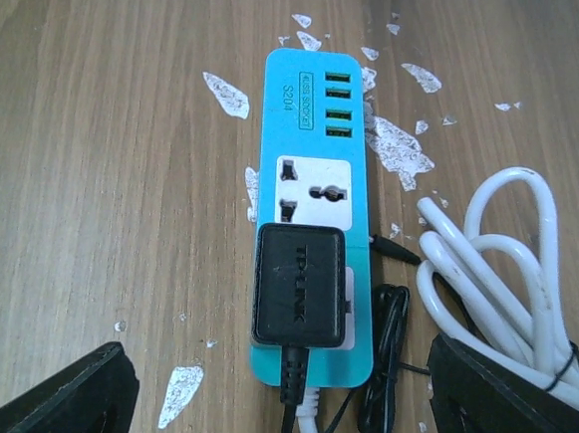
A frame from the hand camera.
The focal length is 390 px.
Prompt: Viewed upside down, would the teal power strip look lower in the photo than the black adapter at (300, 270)?
Response: yes

Prompt: Trimming the image upward from its lower edge, which of the teal power strip or the black adapter is the last to be trimmed off?
Response: the teal power strip

Prompt: If the camera focused exactly on the teal power strip, would the black adapter be blurred because it lies in front of the focus or behind the focus?
Response: in front of the focus

